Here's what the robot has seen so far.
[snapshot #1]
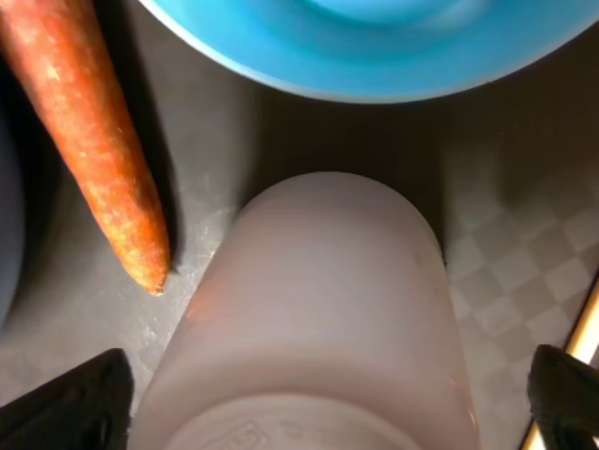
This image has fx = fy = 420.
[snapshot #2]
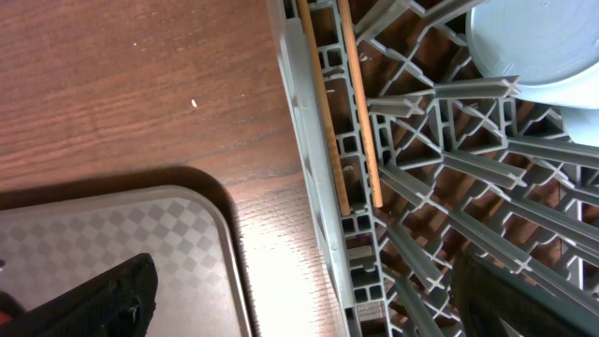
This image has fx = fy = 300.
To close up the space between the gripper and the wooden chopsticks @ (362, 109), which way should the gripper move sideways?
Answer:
right
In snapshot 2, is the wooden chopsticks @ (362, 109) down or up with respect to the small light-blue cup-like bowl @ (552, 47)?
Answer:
down
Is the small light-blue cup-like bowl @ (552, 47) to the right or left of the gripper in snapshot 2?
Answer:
right
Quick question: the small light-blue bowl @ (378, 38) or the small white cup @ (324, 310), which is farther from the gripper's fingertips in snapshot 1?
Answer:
the small light-blue bowl
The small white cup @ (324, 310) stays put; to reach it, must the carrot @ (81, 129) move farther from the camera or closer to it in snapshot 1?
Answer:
closer
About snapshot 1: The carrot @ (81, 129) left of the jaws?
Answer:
yes
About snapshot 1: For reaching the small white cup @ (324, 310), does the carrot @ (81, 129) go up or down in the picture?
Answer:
down
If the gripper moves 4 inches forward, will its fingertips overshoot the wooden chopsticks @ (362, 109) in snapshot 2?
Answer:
no
